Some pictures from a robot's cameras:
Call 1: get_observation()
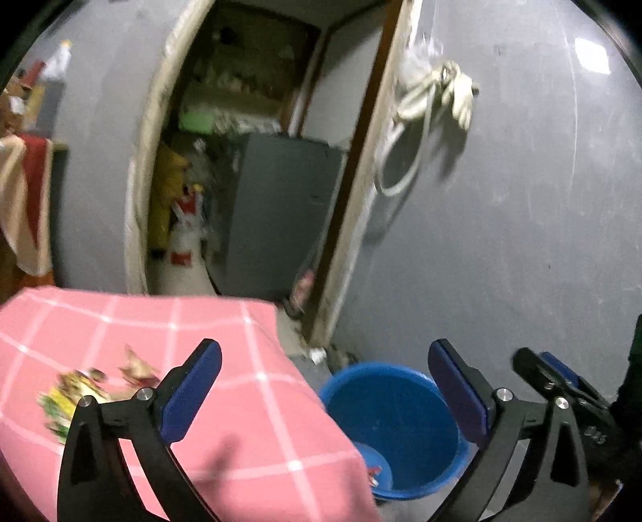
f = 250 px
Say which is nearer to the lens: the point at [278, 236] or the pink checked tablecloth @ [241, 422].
The pink checked tablecloth @ [241, 422]
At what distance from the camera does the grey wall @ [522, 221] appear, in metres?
0.48 m
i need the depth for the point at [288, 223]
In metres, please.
1.14 m
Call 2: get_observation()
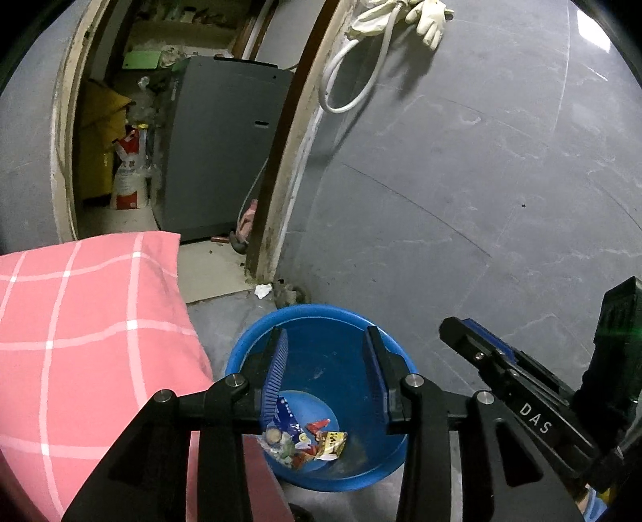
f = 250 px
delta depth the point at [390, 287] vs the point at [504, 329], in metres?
0.24 m
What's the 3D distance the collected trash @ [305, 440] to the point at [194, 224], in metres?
1.00 m
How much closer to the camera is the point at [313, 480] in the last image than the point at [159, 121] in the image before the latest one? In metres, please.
0.25 m
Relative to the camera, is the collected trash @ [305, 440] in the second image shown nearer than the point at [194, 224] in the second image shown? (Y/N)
Y
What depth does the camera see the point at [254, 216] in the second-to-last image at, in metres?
1.03 m
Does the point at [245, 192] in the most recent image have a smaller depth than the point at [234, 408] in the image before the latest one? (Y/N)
N
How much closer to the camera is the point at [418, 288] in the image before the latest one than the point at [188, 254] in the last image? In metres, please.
0.24 m
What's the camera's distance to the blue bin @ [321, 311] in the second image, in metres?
0.38 m
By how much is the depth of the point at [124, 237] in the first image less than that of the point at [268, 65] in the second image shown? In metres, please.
0.25 m
